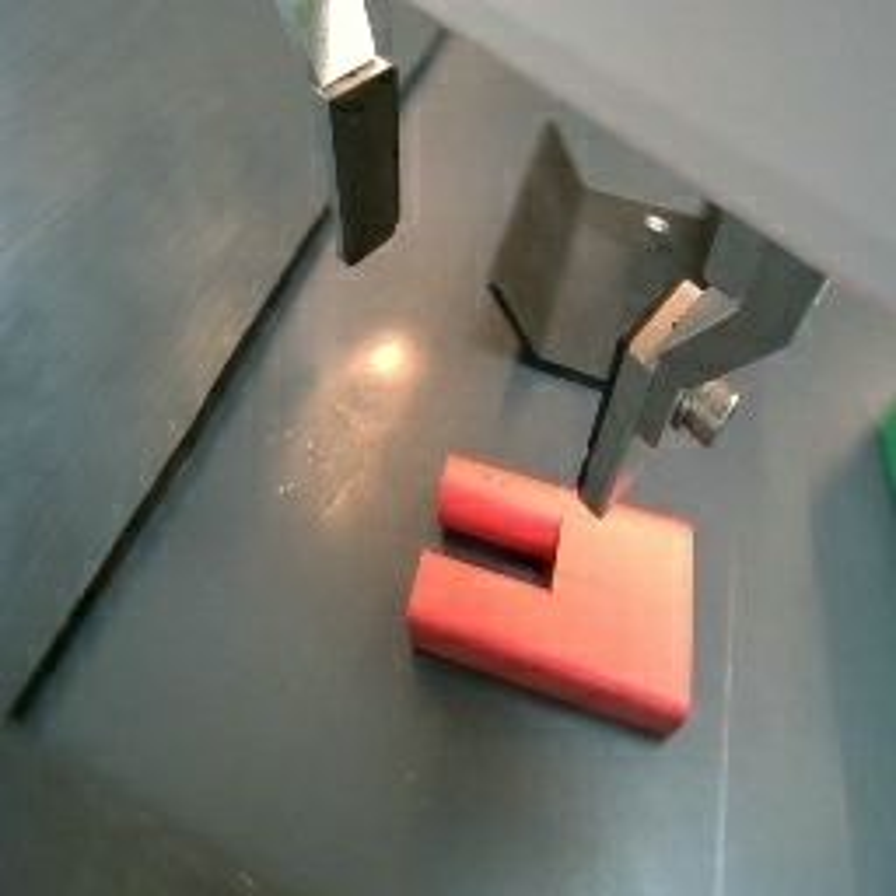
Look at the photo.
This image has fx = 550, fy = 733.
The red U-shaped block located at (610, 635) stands 2.4 cm high.
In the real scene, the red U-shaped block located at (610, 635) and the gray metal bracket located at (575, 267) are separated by 17.3 cm, point to point.
